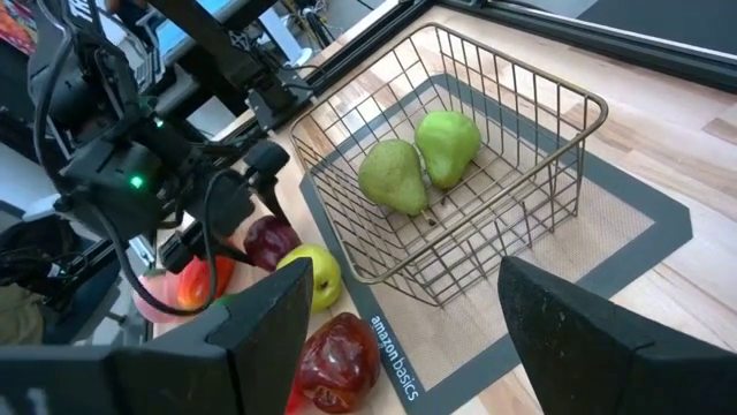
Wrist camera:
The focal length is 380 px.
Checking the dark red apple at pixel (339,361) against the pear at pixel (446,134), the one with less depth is the dark red apple.
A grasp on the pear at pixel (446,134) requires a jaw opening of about 7.1 cm.
